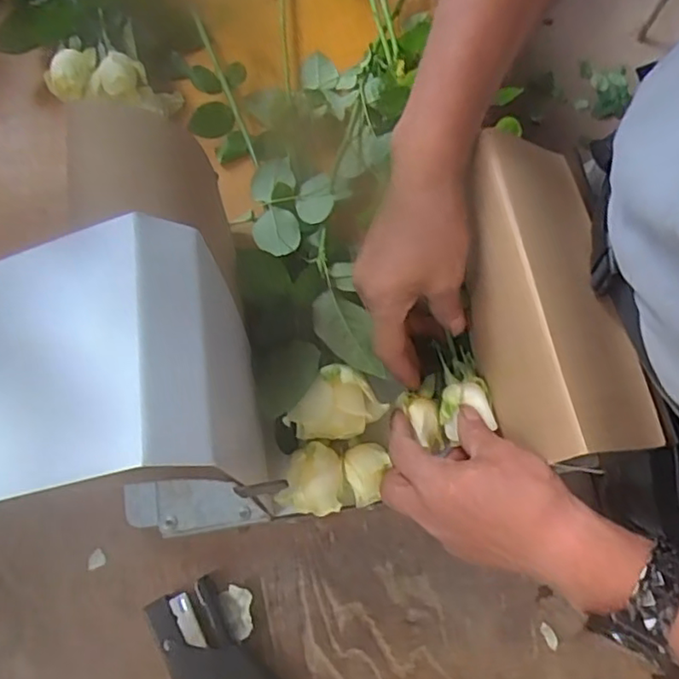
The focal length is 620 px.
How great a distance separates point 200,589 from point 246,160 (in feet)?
1.227

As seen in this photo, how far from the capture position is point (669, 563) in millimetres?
304

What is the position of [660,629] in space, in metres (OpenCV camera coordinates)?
(0.152, 0.137, 0.293)

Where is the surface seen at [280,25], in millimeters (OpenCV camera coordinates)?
(-60, -317, 623)

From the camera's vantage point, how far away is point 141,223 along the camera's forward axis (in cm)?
29.5

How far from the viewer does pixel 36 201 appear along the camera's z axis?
55.6cm

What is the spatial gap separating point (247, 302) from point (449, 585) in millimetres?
262

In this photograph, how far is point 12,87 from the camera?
601mm

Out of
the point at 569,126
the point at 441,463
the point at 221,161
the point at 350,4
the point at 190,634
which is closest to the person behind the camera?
the point at 441,463

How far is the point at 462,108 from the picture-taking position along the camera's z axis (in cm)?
36.8

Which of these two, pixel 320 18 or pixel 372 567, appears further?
pixel 320 18

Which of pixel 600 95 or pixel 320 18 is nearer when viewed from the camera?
pixel 320 18

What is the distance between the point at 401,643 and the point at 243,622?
0.117 meters

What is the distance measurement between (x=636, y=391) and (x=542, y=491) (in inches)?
3.58

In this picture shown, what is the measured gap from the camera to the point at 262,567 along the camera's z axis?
471mm

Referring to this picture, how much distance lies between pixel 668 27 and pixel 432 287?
1581 millimetres

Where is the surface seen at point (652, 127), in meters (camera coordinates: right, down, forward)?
(0.168, -0.114, 0.331)

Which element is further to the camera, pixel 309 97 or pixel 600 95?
pixel 600 95

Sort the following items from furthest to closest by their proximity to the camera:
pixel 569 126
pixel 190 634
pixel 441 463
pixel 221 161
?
pixel 569 126
pixel 221 161
pixel 190 634
pixel 441 463

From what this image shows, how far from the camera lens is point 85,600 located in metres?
0.458

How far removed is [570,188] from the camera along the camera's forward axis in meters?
0.421

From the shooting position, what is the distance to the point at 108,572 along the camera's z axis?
0.463 meters

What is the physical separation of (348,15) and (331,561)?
21.11 inches
